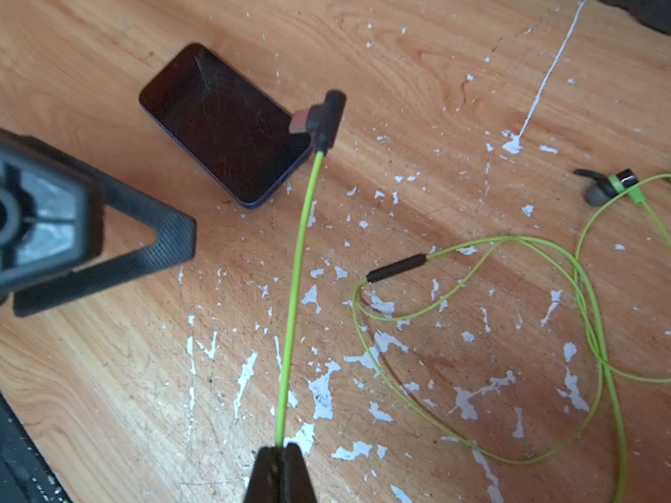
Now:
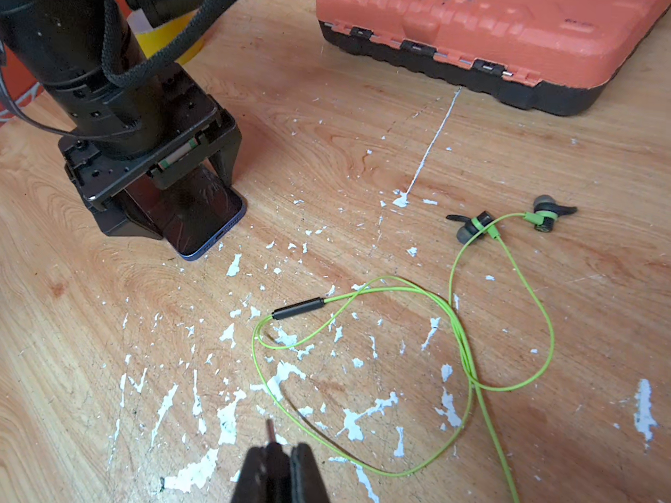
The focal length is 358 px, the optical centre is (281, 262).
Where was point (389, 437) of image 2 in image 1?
[507, 417]
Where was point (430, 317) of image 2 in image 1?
[550, 289]
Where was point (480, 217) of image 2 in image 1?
[621, 176]
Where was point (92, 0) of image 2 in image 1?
moved
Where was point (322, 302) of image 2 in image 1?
[422, 265]
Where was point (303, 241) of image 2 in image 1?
[393, 189]
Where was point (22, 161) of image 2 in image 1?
[2, 56]
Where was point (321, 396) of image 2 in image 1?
[428, 372]
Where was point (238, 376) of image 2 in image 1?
[329, 345]
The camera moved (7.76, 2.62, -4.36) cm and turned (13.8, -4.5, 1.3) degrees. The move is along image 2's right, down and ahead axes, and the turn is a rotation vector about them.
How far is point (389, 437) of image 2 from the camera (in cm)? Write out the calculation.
In image 1: (507, 417)
Lens distortion: small, but non-square pixels can throw off triangulation
Depth ≈ 20.3 cm
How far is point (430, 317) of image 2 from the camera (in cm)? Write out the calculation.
In image 1: (550, 289)
Lens distortion: small
Corrected for the turn = (550, 289) rotated by (-13.8, 4.5, -1.3) degrees = (614, 377)
Shift in x = 614 - 430 = 184 px
Pixels from centre = 614 - 281 = 333 px
Depth = (focal length × move right - pixels from centre × move ahead) / shift = (358 × 7.76 - 333 × (-4.36)) / 184 = (2778.08 - (-1451.88)) / 184 = 4229.96 / 184 = 23.0 cm
